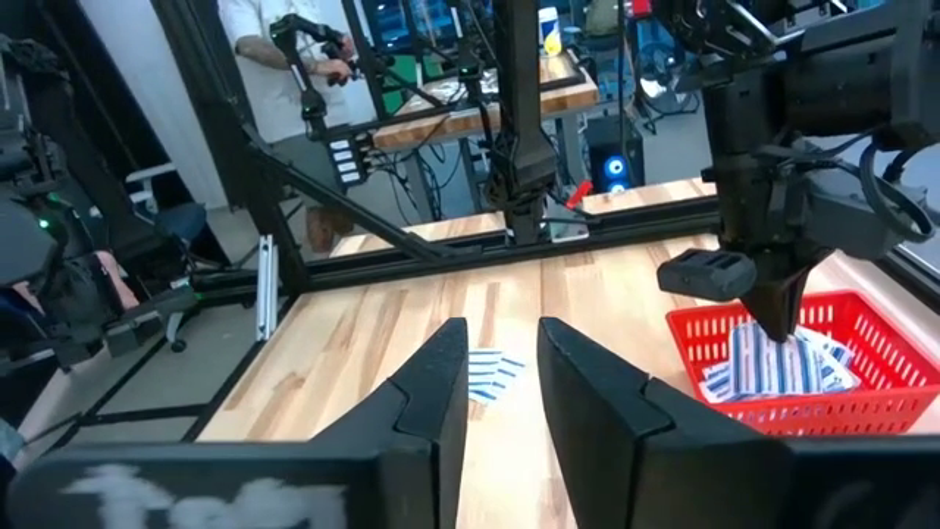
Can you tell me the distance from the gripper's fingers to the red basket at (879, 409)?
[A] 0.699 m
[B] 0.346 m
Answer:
B
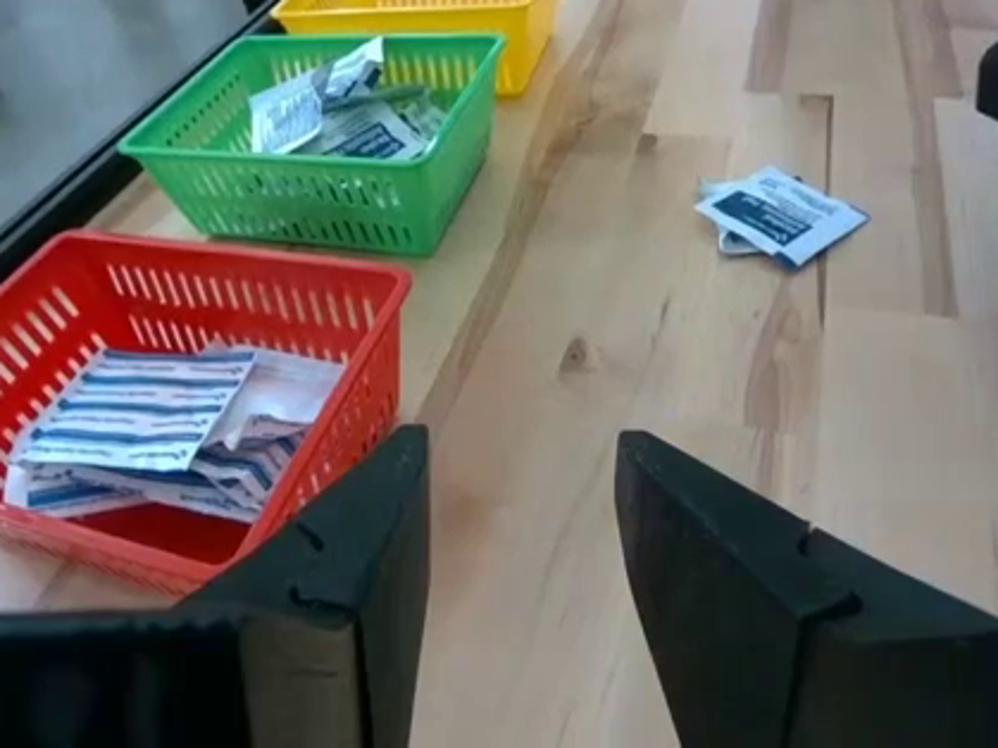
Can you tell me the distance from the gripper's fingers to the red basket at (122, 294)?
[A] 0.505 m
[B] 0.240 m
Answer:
B
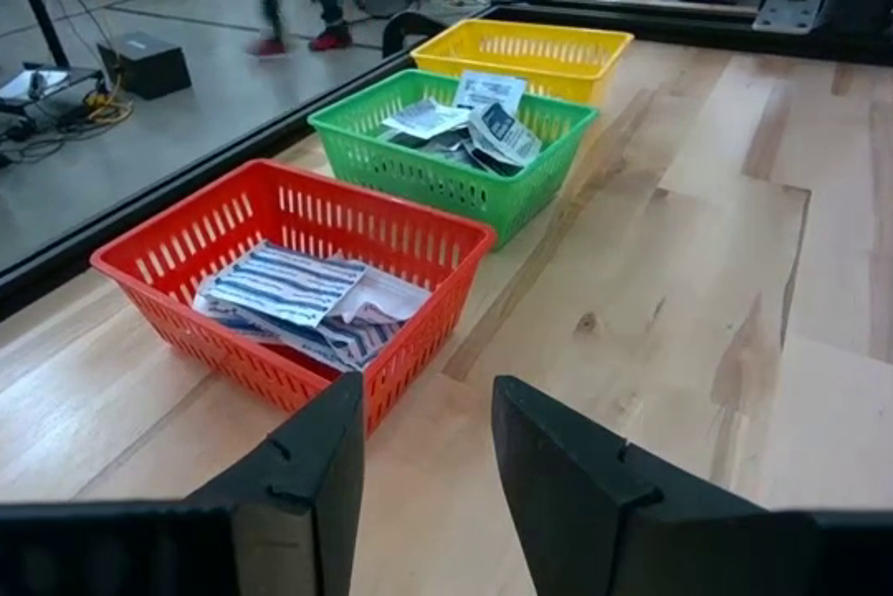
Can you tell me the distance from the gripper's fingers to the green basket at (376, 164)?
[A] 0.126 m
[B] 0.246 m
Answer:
B
